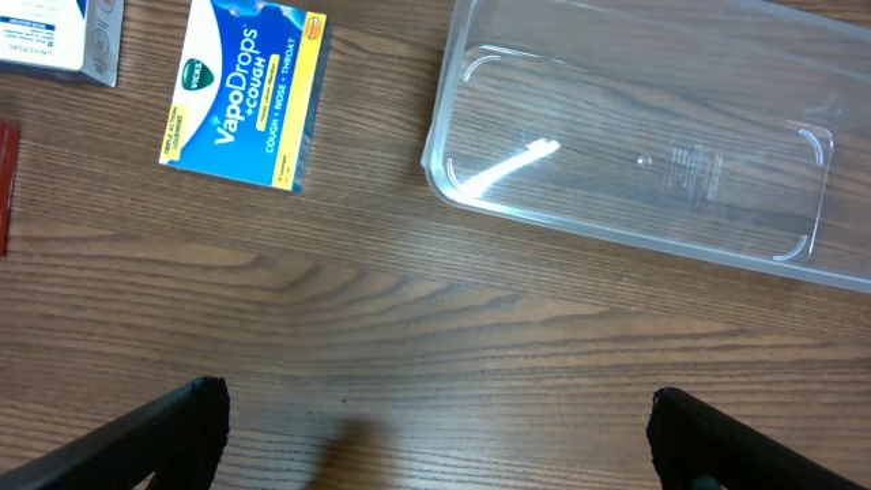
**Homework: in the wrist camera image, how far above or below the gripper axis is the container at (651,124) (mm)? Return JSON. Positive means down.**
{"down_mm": -10}

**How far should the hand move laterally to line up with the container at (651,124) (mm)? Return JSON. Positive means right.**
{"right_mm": 158}

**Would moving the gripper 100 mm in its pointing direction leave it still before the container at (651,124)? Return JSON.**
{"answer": true}

